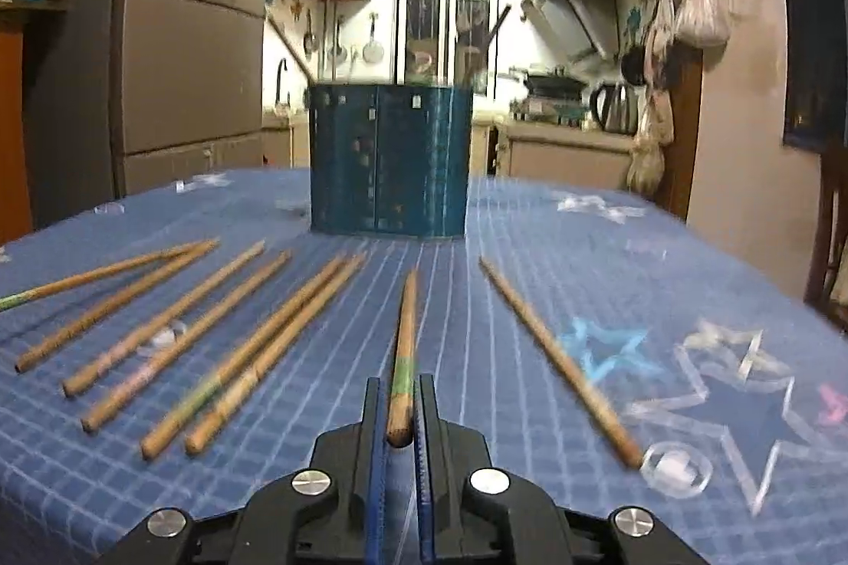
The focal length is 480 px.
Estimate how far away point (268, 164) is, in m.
1.787
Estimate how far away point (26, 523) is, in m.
0.103
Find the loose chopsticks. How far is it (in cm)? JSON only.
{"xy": [195, 333], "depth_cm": 23.5}
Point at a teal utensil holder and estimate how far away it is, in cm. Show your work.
Position in the image: (389, 158)
Endpoints: (310, 157), (468, 163)
Size in pixels = sqrt((468 - 310)**2 + (163 - 157)**2) = 158 px
True size ~ 14.4 cm
Depth = focal length * true size / size in pixels = 480 * 14.4 / 158 = 43.7 cm
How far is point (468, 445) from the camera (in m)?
0.096
